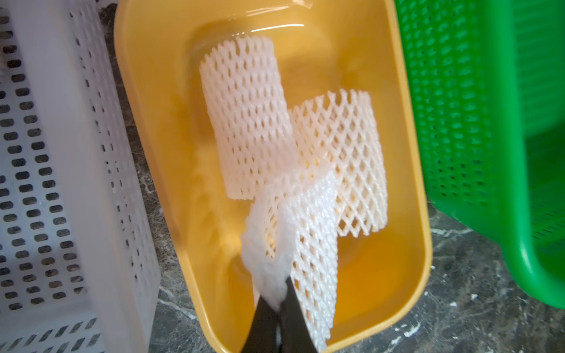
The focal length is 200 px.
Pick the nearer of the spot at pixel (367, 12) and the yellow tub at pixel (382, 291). The nearer one is the spot at pixel (367, 12).
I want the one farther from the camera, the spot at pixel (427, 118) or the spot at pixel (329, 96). Looks like the spot at pixel (427, 118).
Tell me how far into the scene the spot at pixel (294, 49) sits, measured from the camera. Close to 7.0 inches.
